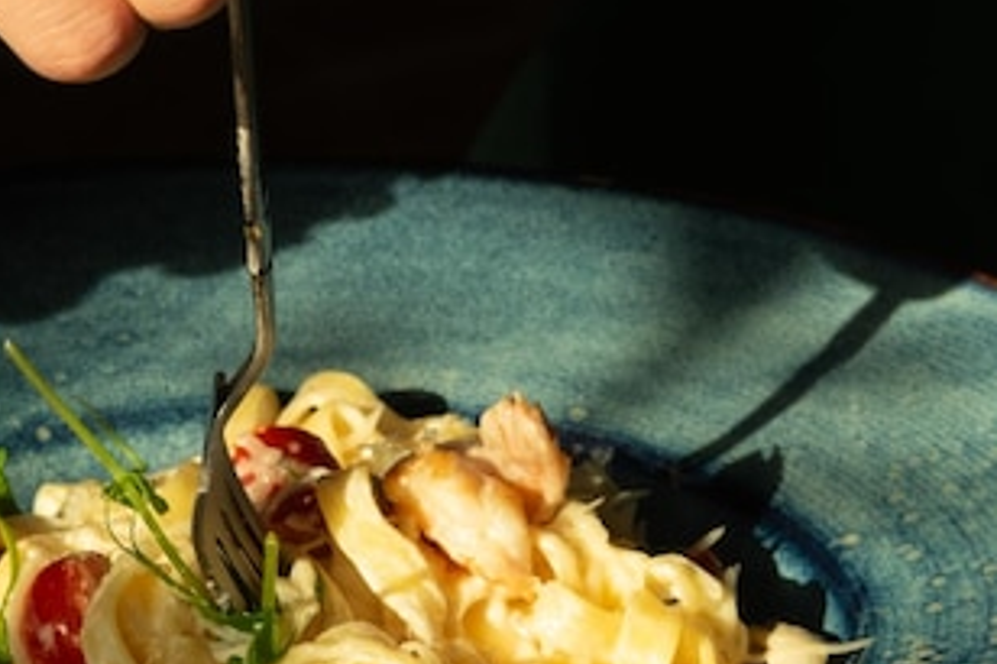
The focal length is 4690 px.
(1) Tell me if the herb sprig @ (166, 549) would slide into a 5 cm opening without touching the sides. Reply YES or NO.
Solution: YES
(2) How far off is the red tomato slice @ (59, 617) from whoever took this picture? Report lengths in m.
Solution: Around 0.774 m
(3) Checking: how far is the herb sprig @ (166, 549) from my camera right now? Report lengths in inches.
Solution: Around 30.2 in
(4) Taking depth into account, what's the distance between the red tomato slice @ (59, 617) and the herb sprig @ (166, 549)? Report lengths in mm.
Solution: Around 22 mm
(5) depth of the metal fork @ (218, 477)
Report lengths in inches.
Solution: Around 30.4 in
